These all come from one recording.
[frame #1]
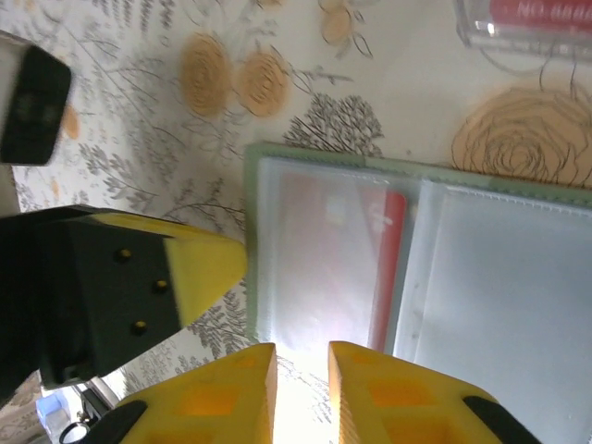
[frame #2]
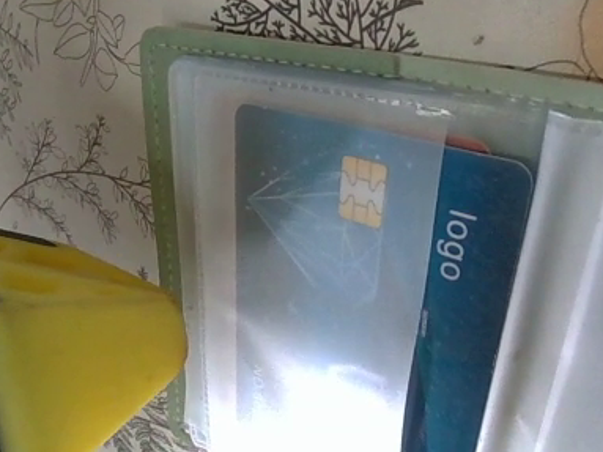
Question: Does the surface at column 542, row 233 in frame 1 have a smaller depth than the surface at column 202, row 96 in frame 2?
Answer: yes

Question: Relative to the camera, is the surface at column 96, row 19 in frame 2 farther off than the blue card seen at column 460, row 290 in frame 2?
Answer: yes

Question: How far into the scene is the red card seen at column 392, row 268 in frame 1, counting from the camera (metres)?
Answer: 0.129

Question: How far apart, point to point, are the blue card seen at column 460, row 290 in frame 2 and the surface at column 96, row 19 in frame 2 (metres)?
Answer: 0.106

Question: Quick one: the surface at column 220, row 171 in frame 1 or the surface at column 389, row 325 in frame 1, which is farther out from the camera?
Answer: surface at column 220, row 171 in frame 1

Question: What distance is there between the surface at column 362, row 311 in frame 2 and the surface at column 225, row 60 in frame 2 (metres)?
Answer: 0.056

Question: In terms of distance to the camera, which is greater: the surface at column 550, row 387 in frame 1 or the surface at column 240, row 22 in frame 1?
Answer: surface at column 240, row 22 in frame 1

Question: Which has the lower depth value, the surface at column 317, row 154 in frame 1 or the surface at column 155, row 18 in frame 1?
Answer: surface at column 317, row 154 in frame 1

